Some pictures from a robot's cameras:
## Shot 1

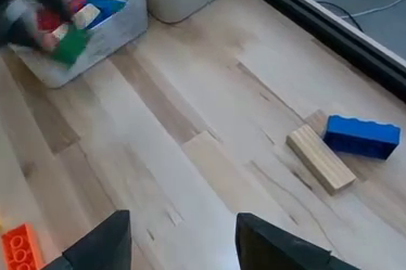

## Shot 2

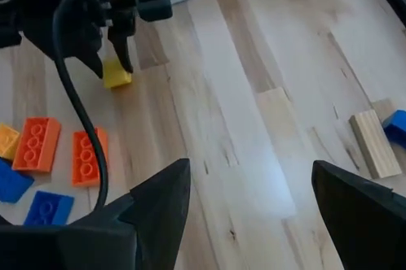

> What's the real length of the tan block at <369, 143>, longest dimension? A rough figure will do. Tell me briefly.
That's around 7 centimetres.
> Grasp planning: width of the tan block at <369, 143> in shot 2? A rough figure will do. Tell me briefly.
3 centimetres, roughly.
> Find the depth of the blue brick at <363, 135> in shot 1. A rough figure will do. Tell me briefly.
34 centimetres.
